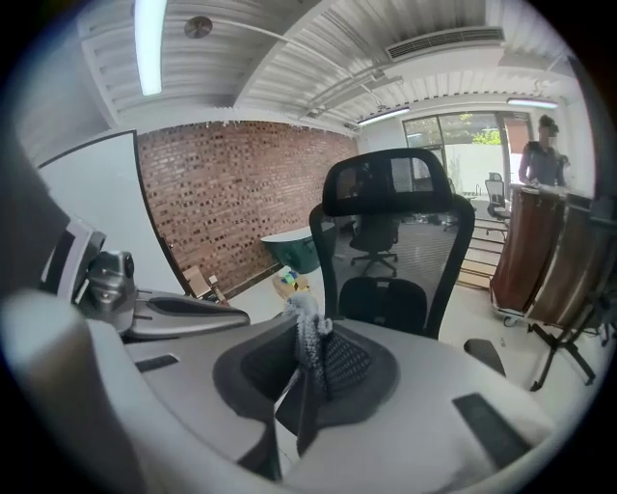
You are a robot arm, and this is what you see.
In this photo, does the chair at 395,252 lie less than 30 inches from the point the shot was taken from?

Yes

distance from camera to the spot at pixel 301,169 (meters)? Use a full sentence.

Measured from the camera, the spot at pixel 301,169 is 2.400 meters away.

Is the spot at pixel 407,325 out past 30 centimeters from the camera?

Yes

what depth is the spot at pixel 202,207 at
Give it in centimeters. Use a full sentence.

The spot at pixel 202,207 has a depth from the camera of 148.9 centimeters.

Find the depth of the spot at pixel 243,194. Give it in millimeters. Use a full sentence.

The range from the camera to the spot at pixel 243,194 is 1805 millimeters.

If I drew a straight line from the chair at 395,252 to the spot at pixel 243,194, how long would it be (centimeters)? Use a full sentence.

A straight line from the chair at 395,252 to the spot at pixel 243,194 would be 196.0 centimeters long.

